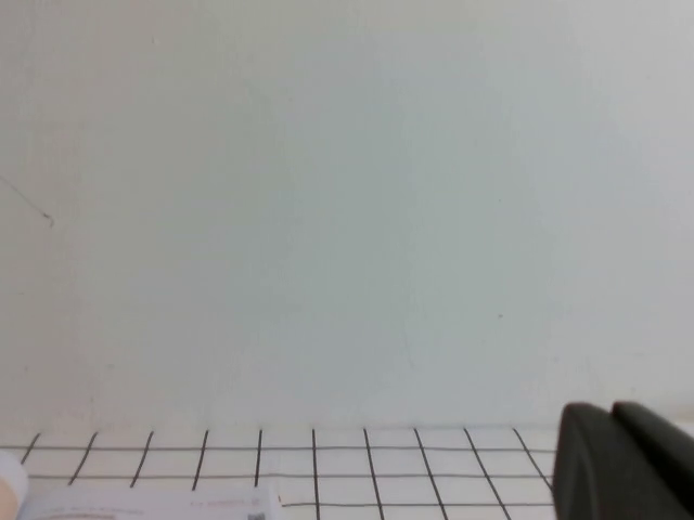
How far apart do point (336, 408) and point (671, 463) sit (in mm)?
533

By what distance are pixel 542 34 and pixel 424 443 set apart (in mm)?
364

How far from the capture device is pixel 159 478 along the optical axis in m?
0.53

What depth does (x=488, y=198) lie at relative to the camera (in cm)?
56.6

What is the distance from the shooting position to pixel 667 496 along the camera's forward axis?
85 mm

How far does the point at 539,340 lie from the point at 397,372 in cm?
13.5

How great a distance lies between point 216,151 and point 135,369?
207mm

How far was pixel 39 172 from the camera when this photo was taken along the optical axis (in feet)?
1.72

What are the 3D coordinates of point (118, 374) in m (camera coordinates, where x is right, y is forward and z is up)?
(-0.199, 0.582, -0.088)

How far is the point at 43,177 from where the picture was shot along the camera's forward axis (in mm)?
526

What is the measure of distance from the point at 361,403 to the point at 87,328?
0.827 feet

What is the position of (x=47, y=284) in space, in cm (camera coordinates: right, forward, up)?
(-24.8, 55.2, -0.8)

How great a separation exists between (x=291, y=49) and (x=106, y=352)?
30.1 centimetres

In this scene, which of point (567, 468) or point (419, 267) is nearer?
point (567, 468)

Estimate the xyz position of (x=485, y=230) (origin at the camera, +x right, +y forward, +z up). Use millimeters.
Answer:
(122, 574, 38)

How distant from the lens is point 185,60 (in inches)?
20.04

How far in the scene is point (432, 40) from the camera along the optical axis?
0.52m

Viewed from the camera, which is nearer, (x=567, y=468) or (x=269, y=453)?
(x=567, y=468)

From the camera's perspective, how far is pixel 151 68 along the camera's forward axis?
20.03 inches

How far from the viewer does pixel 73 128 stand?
1.697ft
